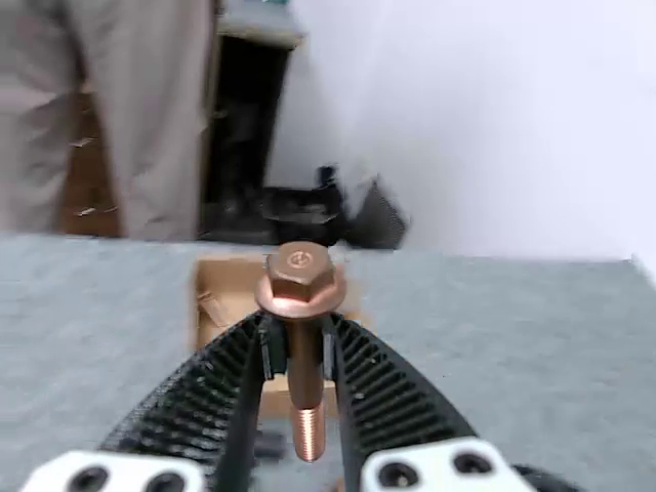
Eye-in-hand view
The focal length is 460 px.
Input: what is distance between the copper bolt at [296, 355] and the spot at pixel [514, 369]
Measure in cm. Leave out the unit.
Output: 42
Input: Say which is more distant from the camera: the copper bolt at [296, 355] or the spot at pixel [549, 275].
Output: spot at pixel [549, 275]
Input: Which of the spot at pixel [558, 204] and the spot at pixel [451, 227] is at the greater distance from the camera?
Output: spot at pixel [451, 227]
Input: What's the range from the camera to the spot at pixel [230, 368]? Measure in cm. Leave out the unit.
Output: 10
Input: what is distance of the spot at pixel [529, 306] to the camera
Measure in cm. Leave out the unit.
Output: 57
